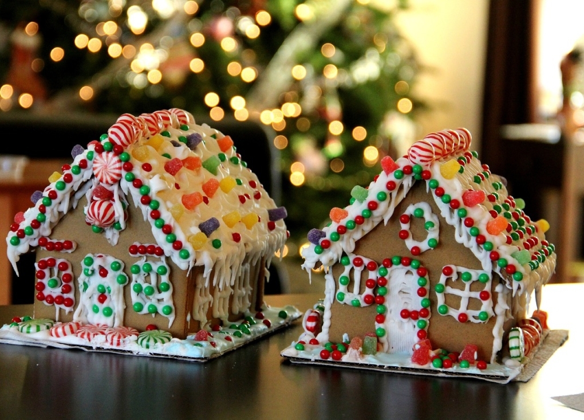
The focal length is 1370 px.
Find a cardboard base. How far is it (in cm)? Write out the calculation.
Position in the image: (450, 372)
Opposite edges: (280, 353), (542, 362)
Span in pixels = √((542 - 280)² + (362 - 353)²) = 262 px
Real span ≈ 16.9 cm
Distance from the camera = focal length × real span / span in pixels = 1370 × 16.9 / 262 = 88.4 cm
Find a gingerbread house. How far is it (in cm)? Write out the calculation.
Position in the image: (425, 260)
Opposite edges: (283, 353), (521, 201)
Span in pixels = √((521 - 283)² + (353 - 201)²) = 282 px
Real span ≈ 18.4 cm
Distance from the camera = focal length × real span / span in pixels = 1370 × 18.4 / 282 = 89.4 cm
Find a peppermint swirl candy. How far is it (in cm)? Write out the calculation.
Position in the image: (35, 325)
Opposite edges: (18, 328), (54, 322)
Span in pixels = √((54 - 18)² + (328 - 322)²) = 36 px
Real span ≈ 2.5 cm
Distance from the camera = focal length × real span / span in pixels = 1370 × 2.5 / 36 = 95.1 cm
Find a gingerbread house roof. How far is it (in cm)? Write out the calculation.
Position in the image: (165, 195)
Opposite edges: (36, 192), (284, 209)
Span in pixels = √((284 - 36)² + (209 - 192)²) = 249 px
Real span ≈ 17.0 cm
Distance from the camera = focal length × real span / span in pixels = 1370 × 17.0 / 249 = 93.5 cm
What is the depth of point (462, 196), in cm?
87.8
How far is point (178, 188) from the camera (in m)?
0.94
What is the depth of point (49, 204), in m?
0.94
